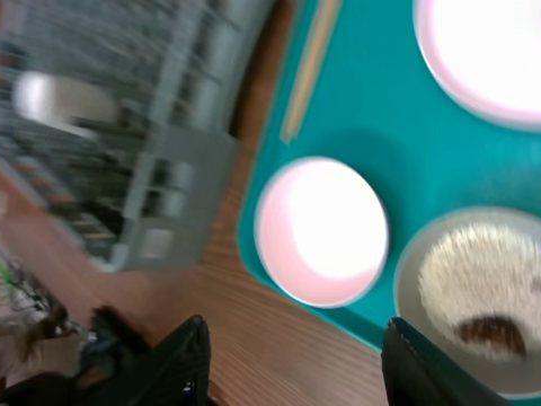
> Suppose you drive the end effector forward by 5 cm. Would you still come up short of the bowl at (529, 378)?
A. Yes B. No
A.
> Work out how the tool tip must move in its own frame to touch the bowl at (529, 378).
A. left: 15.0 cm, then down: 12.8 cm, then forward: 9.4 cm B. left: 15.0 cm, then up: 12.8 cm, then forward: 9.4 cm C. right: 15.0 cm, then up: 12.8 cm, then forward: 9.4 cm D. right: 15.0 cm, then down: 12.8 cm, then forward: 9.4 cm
D.
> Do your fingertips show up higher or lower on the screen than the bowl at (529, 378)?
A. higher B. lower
A.
